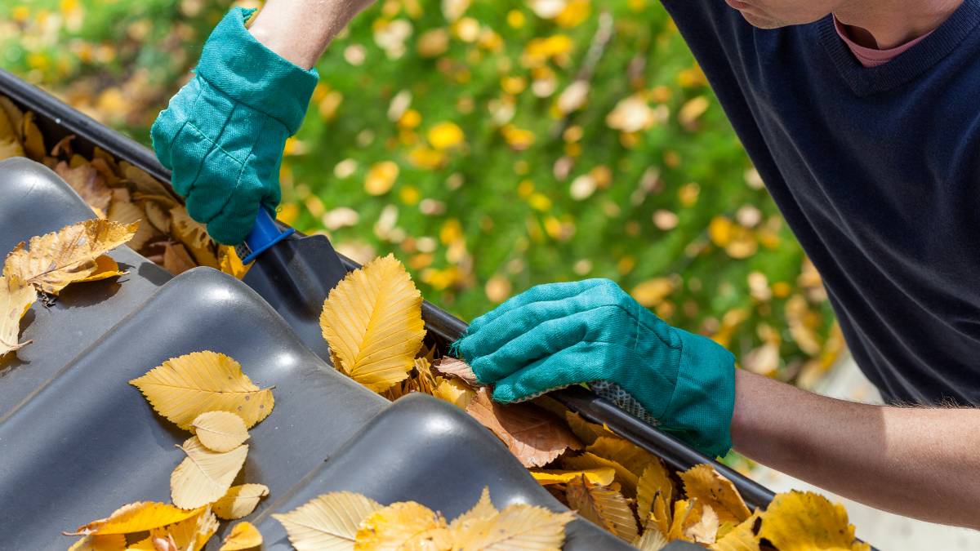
Going straight from the pink collar at 871,52 to the glove cuff at 702,395 covers 0.344 meters.
The depth of the brown leaf at 523,429 is 1.003 meters.
Looking at point 150,194 and the yellow leaf at 202,389, the one further back is point 150,194.
The pink collar sits 1.139 meters from the camera.
The camera is separated from the glove cuff at 702,395 by 1.060 meters.
As far as I can tell, the teal green glove at 607,357 is 1.019 meters from the camera.
Relative to the camera, point 82,224 sits at a depth of 1.046 meters.
